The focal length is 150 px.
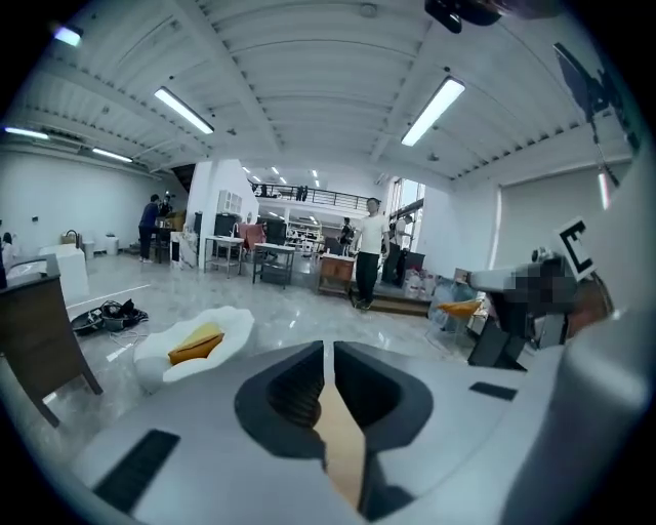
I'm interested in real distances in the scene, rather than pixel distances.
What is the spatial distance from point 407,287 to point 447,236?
162.9cm

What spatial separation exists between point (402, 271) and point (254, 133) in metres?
4.587

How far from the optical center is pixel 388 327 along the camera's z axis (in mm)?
2163

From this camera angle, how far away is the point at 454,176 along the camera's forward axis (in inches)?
106.04

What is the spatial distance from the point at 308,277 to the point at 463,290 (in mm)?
2982

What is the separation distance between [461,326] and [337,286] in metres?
2.506

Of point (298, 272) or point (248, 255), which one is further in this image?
point (248, 255)

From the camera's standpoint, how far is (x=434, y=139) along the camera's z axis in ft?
6.048

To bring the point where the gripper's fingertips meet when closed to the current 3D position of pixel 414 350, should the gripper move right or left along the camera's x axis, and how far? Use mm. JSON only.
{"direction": "right", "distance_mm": 1081}

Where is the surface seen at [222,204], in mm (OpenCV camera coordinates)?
(-3381, -1923, 4358)

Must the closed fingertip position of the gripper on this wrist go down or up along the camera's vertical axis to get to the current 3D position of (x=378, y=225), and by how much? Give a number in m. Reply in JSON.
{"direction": "up", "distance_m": 0.681}

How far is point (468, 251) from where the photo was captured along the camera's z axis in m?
2.453

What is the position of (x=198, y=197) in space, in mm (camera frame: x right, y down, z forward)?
(-3503, -1807, 3352)

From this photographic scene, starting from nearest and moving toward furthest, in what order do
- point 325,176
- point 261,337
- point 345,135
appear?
point 261,337 < point 345,135 < point 325,176

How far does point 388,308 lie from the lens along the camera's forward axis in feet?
8.919

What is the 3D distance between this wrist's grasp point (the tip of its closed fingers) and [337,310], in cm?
253.6

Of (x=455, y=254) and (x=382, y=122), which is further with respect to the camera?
(x=455, y=254)

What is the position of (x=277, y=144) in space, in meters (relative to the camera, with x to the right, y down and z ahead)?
(-1.002, -2.431, 2.633)

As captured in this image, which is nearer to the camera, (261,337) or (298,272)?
(261,337)

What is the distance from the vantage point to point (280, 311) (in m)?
2.144

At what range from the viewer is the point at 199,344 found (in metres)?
0.745

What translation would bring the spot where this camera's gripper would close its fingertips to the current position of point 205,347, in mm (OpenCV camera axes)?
(-764, 471, 646)

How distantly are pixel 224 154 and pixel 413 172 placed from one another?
14.475ft

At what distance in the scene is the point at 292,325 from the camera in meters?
1.834

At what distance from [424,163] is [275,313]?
4.013 metres

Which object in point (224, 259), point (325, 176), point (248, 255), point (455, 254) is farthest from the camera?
point (325, 176)

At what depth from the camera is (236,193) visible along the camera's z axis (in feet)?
16.295
